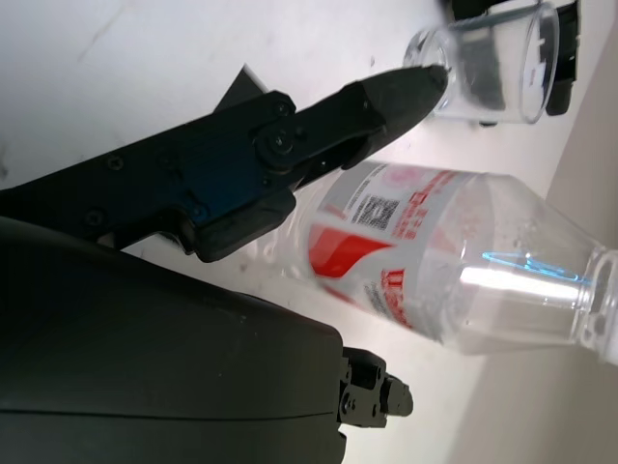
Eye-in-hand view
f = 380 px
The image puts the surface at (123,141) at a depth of 0.149 m.
